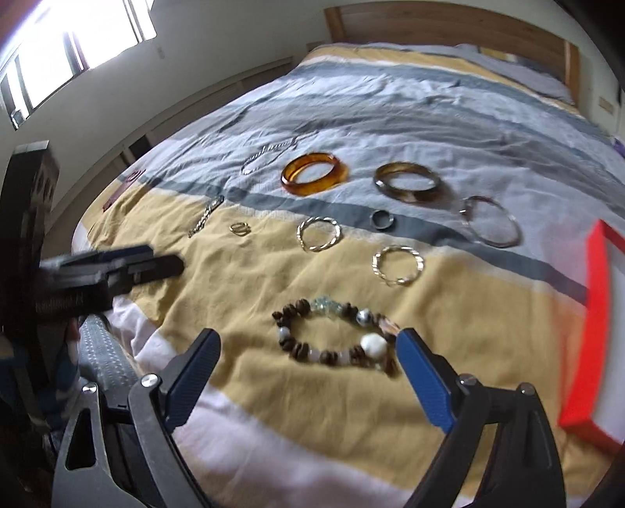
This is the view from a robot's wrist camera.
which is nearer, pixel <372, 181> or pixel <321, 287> pixel <321, 287>
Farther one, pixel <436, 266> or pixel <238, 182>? pixel <238, 182>
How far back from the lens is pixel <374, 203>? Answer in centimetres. roughly 22.2 centimeters
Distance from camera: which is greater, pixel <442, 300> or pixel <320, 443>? pixel <442, 300>
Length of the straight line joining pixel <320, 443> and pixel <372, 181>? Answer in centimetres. roughly 24.3 centimeters
